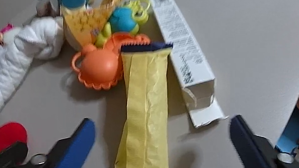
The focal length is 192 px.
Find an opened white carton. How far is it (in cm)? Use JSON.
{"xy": [182, 49], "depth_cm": 16.2}
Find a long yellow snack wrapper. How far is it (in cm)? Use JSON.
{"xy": [145, 126], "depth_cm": 12.1}
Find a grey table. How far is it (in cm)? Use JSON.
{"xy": [238, 14], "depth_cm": 22.4}
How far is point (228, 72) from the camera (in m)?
0.172
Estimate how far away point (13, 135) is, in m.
0.132
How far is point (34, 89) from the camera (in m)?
0.188
